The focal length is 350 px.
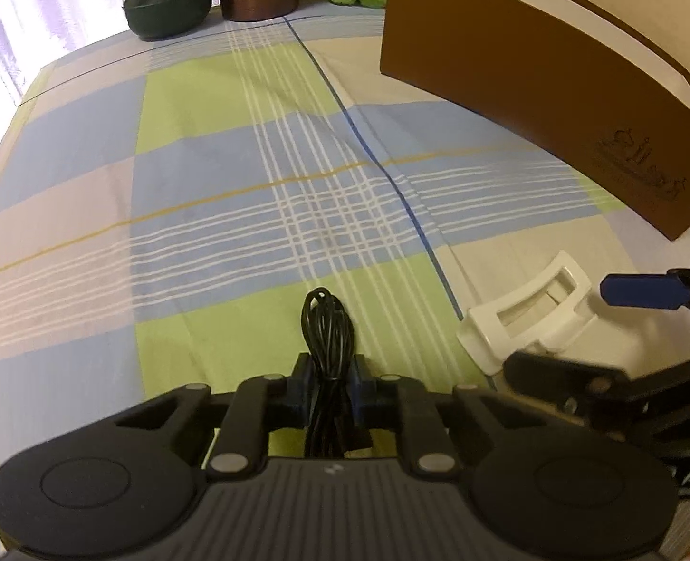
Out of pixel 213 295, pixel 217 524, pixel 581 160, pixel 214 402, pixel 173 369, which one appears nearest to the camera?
pixel 217 524

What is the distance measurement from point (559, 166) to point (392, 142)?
153 mm

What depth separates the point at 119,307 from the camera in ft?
0.572

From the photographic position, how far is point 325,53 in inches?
12.35

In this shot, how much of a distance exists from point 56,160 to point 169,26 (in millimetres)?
232

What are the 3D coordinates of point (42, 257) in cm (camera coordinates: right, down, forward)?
(-21.4, -1.6, 18.3)

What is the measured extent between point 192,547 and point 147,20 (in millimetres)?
495

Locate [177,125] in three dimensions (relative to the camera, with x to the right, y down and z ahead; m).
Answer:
(-0.137, -0.128, 0.249)

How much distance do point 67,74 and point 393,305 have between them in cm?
50.1

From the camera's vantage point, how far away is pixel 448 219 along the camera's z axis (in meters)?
0.220

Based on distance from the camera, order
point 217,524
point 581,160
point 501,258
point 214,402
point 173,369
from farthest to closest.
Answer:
point 581,160 → point 501,258 → point 173,369 → point 214,402 → point 217,524

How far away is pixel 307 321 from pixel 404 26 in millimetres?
256

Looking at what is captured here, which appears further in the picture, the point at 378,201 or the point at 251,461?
the point at 378,201

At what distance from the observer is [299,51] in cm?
31.5

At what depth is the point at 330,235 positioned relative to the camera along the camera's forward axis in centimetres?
20.8

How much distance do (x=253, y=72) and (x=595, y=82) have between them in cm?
30.2

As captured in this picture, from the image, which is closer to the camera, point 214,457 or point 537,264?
point 214,457

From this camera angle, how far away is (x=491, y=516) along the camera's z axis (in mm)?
45

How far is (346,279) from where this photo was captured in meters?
0.195

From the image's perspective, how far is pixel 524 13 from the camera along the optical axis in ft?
0.581

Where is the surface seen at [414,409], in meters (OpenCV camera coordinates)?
(0.018, 0.033, 0.085)

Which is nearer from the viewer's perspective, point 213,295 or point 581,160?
point 213,295

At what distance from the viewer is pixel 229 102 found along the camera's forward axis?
0.265 meters
